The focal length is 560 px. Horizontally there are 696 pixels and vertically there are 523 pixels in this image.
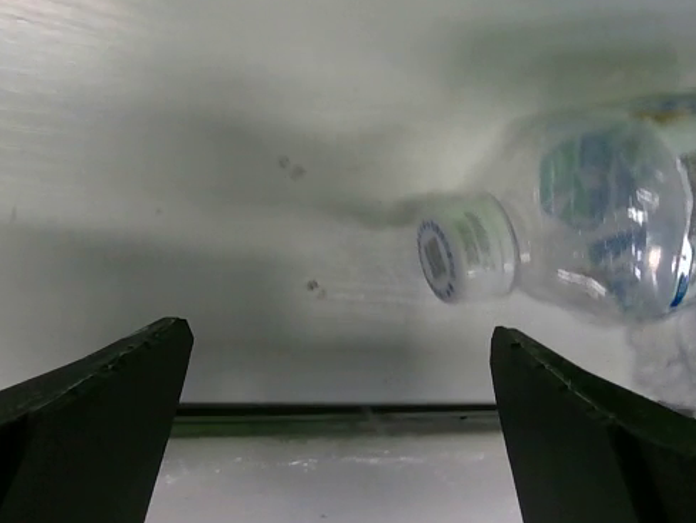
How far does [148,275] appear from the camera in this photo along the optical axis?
17.1cm

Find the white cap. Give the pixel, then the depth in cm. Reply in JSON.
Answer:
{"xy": [466, 250], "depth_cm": 15.3}

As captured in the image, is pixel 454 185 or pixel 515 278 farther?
pixel 454 185

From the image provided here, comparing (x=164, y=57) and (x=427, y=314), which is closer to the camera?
(x=164, y=57)

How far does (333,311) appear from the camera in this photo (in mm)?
196

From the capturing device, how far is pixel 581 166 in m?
0.171

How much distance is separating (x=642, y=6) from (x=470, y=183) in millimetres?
90

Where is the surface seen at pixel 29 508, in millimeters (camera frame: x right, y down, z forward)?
(-47, 36, 81)

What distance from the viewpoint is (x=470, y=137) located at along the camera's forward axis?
0.193m

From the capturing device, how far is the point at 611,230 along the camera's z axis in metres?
0.160

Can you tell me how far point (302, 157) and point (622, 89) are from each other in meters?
0.125

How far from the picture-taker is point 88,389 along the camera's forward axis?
0.098m

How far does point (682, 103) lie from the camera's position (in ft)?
0.561

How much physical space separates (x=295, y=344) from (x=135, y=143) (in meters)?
0.083

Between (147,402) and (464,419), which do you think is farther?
(464,419)

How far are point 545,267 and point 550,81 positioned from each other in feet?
0.216

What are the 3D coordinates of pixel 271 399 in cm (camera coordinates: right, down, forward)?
(-2.7, 4.9, 19.9)

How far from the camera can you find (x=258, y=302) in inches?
7.32
